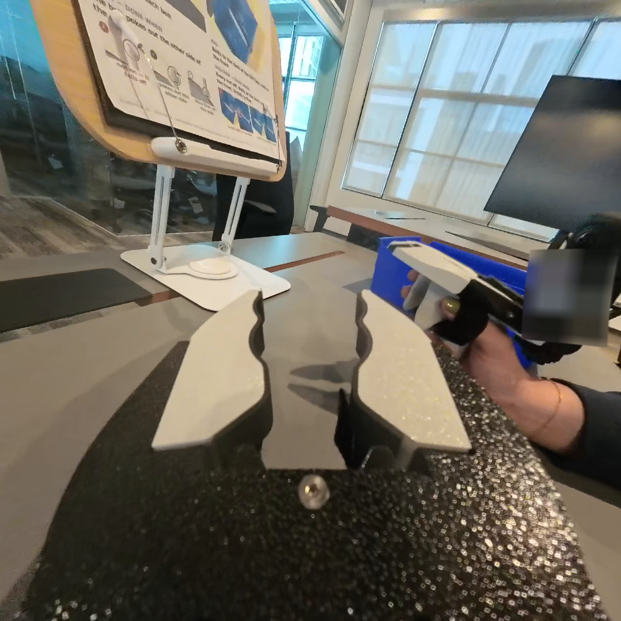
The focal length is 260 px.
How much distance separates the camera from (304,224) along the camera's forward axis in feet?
14.878

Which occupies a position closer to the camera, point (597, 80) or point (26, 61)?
point (597, 80)

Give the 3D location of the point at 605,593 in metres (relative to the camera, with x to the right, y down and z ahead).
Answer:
(0.172, 0.165, 0.152)

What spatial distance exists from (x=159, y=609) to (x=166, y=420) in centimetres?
3.6

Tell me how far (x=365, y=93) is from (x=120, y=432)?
4.895 metres

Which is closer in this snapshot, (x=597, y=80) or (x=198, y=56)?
(x=198, y=56)

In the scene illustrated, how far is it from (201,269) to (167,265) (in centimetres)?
4.9

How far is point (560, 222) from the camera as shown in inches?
84.15

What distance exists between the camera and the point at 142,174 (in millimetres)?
2558

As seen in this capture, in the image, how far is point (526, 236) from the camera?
3344 millimetres

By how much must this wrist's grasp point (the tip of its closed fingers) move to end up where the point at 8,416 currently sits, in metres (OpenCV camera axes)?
(-0.187, 0.075, 0.017)

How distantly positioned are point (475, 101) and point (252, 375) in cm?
455.1

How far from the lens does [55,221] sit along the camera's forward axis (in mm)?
2226

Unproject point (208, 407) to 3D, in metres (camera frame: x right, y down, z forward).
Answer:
(-0.027, 0.026, 0.070)

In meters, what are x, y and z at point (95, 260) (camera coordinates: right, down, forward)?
(-0.302, -0.070, 0.365)

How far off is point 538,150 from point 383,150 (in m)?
2.212

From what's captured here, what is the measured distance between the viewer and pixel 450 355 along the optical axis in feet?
0.289

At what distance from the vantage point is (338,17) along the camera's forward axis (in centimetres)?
315.7

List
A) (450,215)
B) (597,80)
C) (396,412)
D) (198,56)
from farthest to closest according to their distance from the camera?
(450,215)
(597,80)
(198,56)
(396,412)

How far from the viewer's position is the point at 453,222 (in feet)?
11.945

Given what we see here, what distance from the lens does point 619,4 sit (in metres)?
2.442

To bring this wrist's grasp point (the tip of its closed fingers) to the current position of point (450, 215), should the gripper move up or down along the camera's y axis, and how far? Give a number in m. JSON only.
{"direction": "up", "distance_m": 1.331}

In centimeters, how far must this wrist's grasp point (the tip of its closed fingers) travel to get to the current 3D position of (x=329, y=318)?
23.2

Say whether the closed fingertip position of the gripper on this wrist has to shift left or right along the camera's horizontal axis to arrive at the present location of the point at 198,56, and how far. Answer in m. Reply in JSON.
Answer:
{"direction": "left", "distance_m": 0.121}

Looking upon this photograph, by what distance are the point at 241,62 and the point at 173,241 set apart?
2.433 meters

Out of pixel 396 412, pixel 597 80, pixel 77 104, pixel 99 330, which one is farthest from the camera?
pixel 597 80

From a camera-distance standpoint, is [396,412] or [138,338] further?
[138,338]
